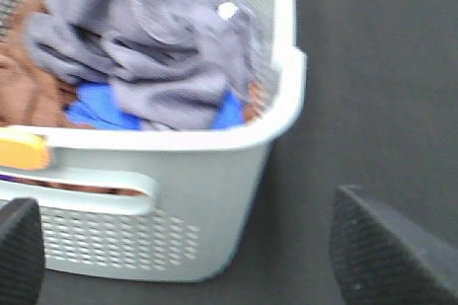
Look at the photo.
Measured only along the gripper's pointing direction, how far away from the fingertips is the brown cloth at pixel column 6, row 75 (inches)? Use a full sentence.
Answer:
For the fingertips to be even with the brown cloth at pixel column 6, row 75, the arm must advance 11.3 inches.
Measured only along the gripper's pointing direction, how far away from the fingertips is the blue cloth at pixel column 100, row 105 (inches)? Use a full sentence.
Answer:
For the fingertips to be even with the blue cloth at pixel column 100, row 105, the arm must advance 11.8 inches.
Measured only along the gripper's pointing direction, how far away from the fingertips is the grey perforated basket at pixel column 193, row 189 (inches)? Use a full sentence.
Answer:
For the fingertips to be even with the grey perforated basket at pixel column 193, row 189, the arm must advance 5.0 inches.
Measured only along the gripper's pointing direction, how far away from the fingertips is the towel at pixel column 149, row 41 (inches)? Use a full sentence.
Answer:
For the fingertips to be even with the towel at pixel column 149, row 41, the arm must advance 10.8 inches.
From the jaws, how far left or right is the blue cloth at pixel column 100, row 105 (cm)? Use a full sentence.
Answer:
To line the gripper up with the blue cloth at pixel column 100, row 105, it needs to move 6.8 centimetres to the left.
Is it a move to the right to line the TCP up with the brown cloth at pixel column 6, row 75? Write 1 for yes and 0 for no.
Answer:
0
